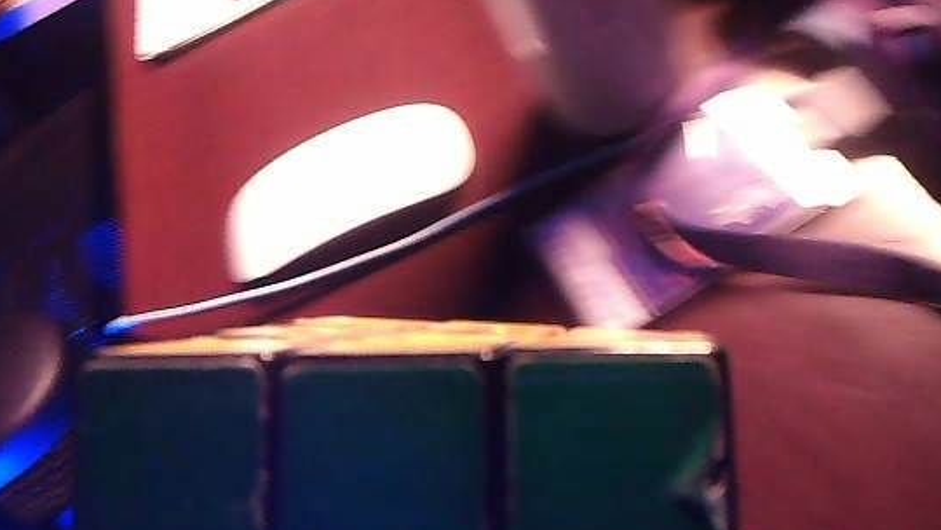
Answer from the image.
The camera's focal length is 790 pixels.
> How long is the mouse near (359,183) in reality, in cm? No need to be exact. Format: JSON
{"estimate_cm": 13}
